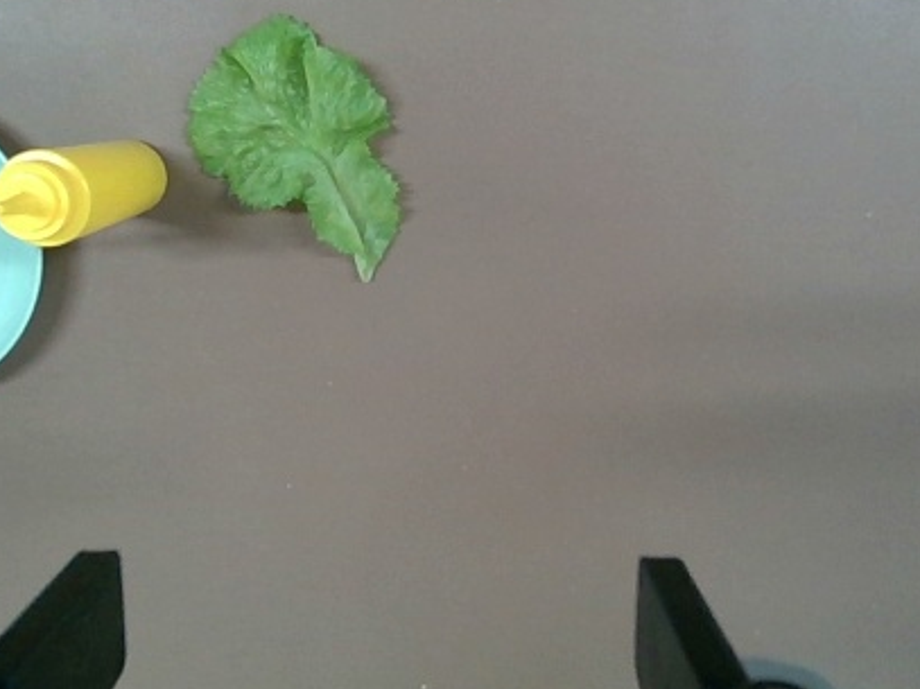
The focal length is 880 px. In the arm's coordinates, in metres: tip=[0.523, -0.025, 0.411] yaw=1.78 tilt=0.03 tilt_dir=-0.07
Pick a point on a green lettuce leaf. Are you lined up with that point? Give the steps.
Green lettuce leaf: pixel (288, 114)
Spot straight below the gripper: (428, 262)
Offset right in the picture: about -0.086 m
Offset up in the picture: about 0.096 m
Picture right, in the arm's axes = (cos(yaw), sin(yaw)) = (cos(1.78), sin(1.78)) = (-0.208, 0.978)
Picture up, in the arm's axes = (-sin(yaw), cos(yaw)) = (-0.978, -0.208)
Move = offset right * picture right + offset up * picture up = -0.086 * (-0.208, 0.978) + 0.096 * (-0.978, -0.208) = (-0.076, -0.104) m
New position = tip + move = (0.523, -0.025) + (-0.076, -0.104) = (0.447, -0.129) m
Distance to move = sqrt((-0.076)^2 + (-0.104)^2) = 0.129 m
Lined up (within 0.02 m)? 0.129 >= 0.02, so no
